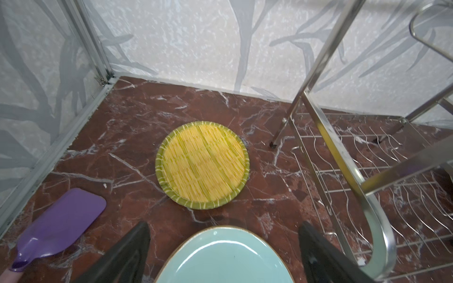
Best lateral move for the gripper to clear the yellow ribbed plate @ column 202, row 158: right.
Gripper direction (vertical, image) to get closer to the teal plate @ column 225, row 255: down.
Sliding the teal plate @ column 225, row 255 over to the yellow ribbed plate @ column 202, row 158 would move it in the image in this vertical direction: up.
